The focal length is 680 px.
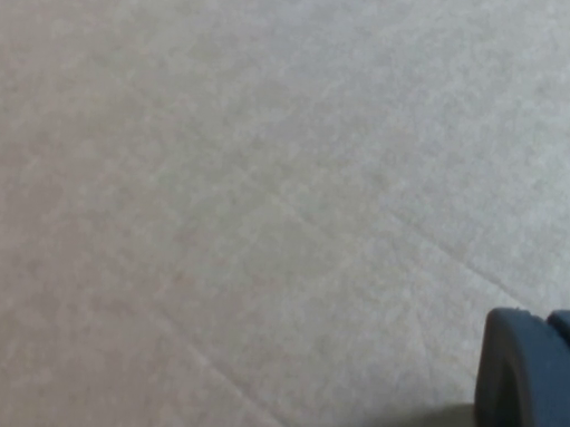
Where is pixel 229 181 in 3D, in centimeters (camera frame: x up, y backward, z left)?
(0.7, -15.3, 1.3)

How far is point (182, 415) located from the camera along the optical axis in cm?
11.1

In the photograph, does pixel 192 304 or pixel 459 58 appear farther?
pixel 459 58

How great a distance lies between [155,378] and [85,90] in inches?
3.42

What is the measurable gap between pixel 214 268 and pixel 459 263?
50 mm

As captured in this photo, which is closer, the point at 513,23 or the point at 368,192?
the point at 368,192

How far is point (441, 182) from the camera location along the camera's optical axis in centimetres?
15.7

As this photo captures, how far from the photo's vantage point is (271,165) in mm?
157

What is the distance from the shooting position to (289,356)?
0.397 ft

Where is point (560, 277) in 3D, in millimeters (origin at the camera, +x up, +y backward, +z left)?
(-13, -138, -56)

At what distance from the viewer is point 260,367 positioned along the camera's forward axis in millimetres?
119

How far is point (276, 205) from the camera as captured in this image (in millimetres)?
148

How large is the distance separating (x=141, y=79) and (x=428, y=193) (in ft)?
0.262

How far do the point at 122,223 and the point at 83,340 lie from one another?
0.029 m

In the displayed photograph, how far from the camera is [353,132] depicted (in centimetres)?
16.8

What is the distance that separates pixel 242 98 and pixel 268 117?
0.033 ft

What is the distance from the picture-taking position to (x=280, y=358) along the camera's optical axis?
0.395 feet

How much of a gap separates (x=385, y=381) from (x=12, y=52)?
0.132m

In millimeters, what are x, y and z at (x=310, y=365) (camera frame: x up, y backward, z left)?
(-27, -120, -5)

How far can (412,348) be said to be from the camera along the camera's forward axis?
0.124 meters
